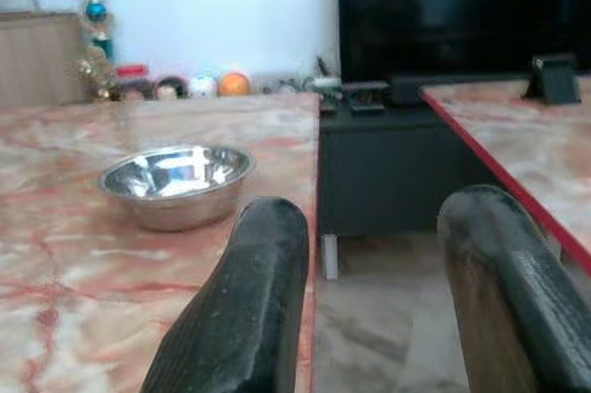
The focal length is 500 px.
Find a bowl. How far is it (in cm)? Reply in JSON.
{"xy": [193, 173], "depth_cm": 51.9}
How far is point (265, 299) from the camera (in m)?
0.07
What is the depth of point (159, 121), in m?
0.86
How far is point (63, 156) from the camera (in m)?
0.70
